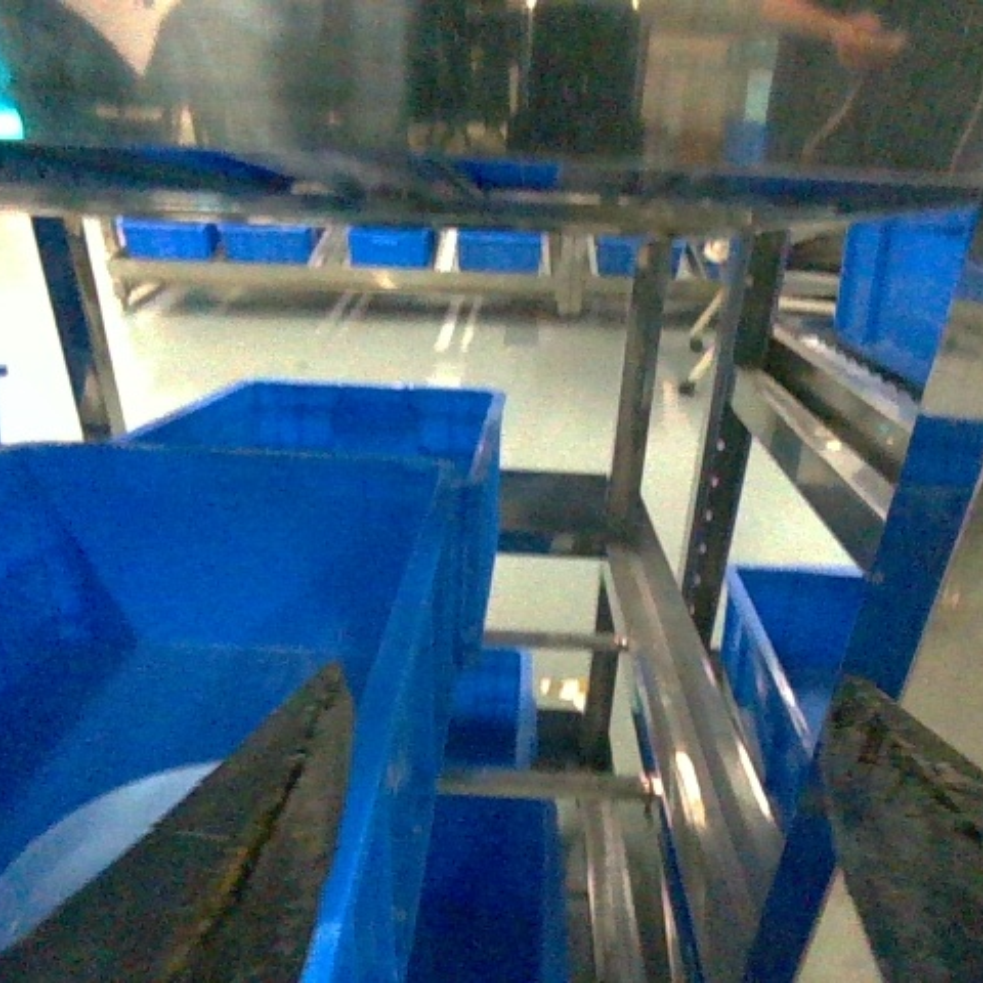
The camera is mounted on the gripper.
What planar nudge makes the fingers point straight at the tray located at (56, 881), in centimeters? Leave out the unit. Use signs: + is right and down.
-25.0, 31.3

Moving forward 42 centimeters along where it's aimed, does the hand stay short of the tray located at (56, 881)? True or false?
False.

